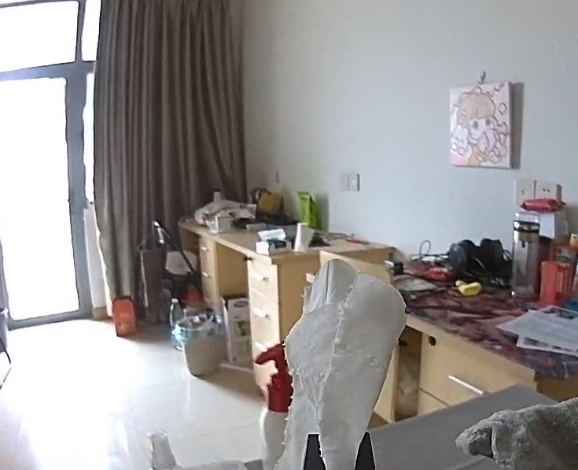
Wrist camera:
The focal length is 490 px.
1. What's the depth to point column 160, row 167 (feet)? Roughly is fine.
The depth is 12 feet.
2. Tell me the distance from the viewpoint to point column 185, row 236. (Unit: feet) Roughly is fine.
It's about 12 feet away.
3. Distance from camera: which is greater, point column 98, row 129 or point column 379, row 460?
Point column 98, row 129 is farther.
4. Based on this photo, what's the distance between point column 12, row 39 and point column 303, row 286 (feet)? Roughly is fine.
approx 11 feet
5. Point column 250, row 140 — depth (feet)? Roughly is fine.
12 feet, roughly.
6. Point column 303, row 286 or point column 12, row 39: which one is nearer the camera?
Point column 303, row 286 is the nearer one.
7. Find the real distance, not the image one, between point column 160, row 167 and point column 185, row 236. (Unit: feet) Roughly is fine.
Close to 2 feet.
